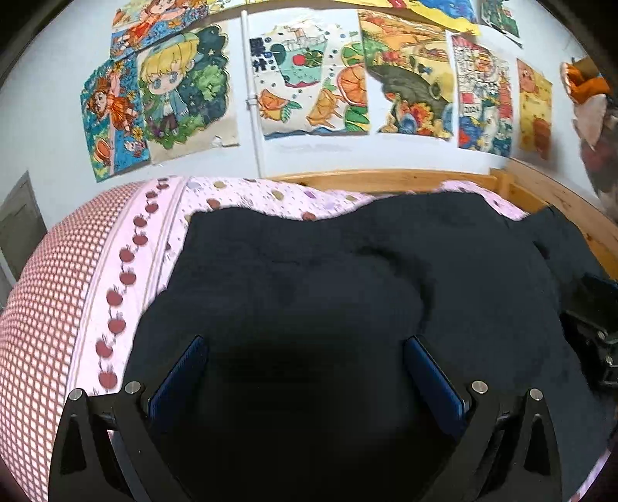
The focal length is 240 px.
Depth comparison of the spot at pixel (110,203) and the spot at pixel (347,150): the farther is the spot at pixel (347,150).
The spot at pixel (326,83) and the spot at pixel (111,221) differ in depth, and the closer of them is the spot at pixel (111,221).
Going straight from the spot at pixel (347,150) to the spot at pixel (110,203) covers 51 cm.
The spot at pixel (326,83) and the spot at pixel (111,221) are 51 cm apart.
